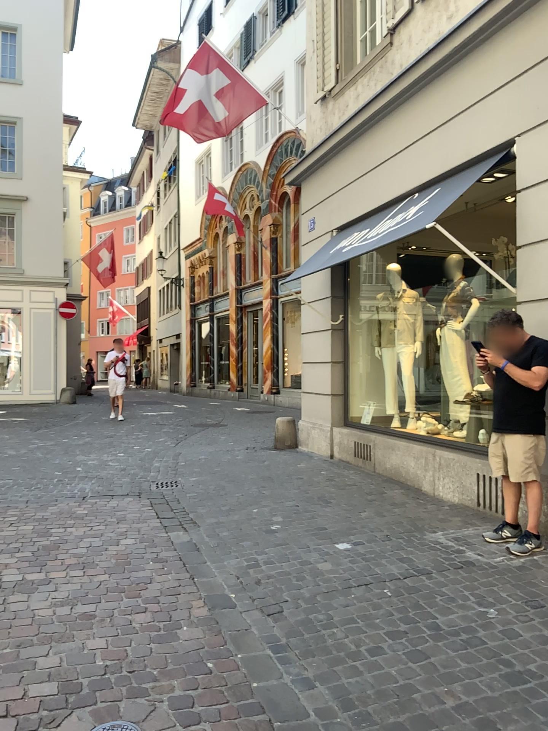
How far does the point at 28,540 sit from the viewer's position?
4.30 metres

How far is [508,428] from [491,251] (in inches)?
55.2

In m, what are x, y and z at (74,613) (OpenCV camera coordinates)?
(-1.00, 1.25, 3.06)

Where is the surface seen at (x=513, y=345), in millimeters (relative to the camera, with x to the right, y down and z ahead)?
(1541, -115, 3965)

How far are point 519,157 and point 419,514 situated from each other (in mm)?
2765

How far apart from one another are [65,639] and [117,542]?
1.46 m

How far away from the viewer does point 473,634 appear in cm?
283

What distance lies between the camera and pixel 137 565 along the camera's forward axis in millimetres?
3787

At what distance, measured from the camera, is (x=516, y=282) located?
174 inches

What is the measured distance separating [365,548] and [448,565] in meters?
0.58

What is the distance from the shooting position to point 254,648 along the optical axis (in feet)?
9.08

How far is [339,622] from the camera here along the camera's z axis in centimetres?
299

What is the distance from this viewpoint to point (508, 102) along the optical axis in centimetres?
454

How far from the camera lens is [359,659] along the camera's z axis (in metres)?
2.64

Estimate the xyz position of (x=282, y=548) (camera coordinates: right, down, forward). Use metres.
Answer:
(0.05, 1.24, 4.12)

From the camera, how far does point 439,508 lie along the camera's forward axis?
499 centimetres

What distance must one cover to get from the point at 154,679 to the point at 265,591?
1040 mm
